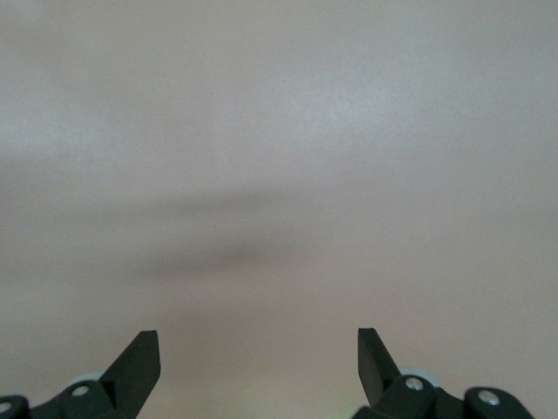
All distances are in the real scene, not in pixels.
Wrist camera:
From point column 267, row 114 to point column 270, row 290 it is 30.9 cm.
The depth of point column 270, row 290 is 61.7 cm.
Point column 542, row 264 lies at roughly 58.9 cm from the camera.
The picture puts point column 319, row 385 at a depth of 65.3 cm.
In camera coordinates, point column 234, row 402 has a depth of 66.6 cm.
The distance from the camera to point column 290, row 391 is 65.8 cm.
